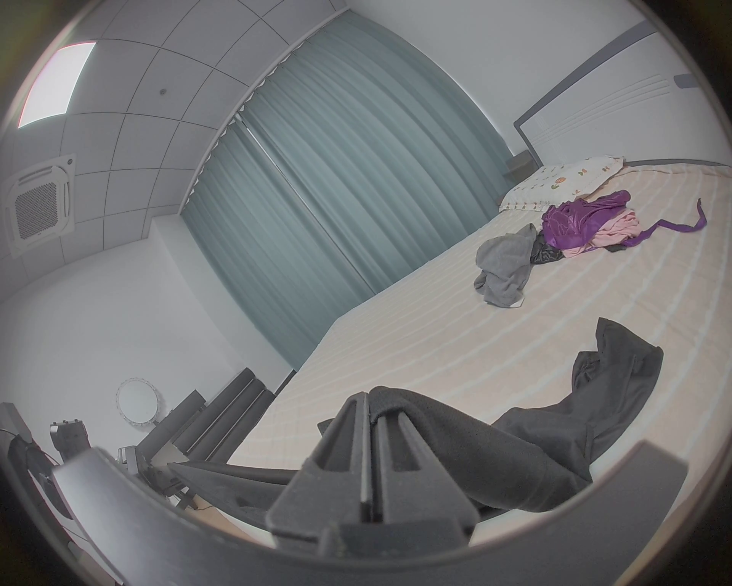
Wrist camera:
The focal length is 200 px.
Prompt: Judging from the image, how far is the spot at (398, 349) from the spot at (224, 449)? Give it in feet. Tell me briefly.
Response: Measured point to point, the spot at (398, 349) and the spot at (224, 449) are 6.9ft apart.

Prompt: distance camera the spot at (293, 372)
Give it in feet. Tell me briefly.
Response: The spot at (293, 372) sits 8.4ft from the camera.

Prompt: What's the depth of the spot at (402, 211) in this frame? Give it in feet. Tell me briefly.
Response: Measured from the camera, the spot at (402, 211) is 5.0ft away.

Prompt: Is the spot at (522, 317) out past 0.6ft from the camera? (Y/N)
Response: Y

